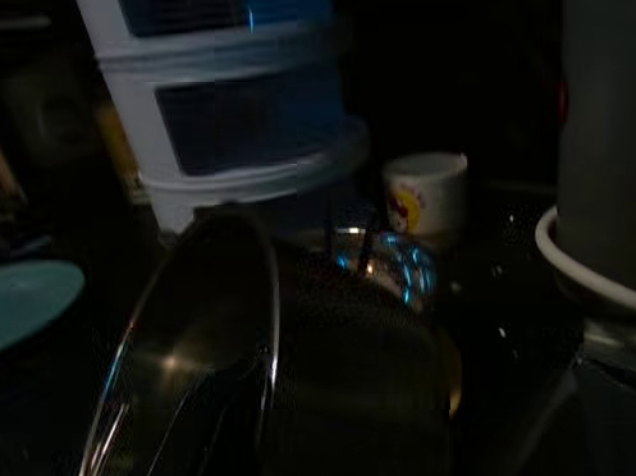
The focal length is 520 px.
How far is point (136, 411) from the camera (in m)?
0.200
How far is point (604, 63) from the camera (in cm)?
31.2
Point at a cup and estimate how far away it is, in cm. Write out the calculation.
Location: (425, 184)
Opposite edges: (387, 198), (465, 198)
Apparent size = 465 - 387 = 78 px
Actual size ~ 7.4 cm
Distance from the camera = focal length * actual size / apparent size = 520 * 7.4 / 78 = 49.3 cm
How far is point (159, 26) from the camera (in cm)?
39.8
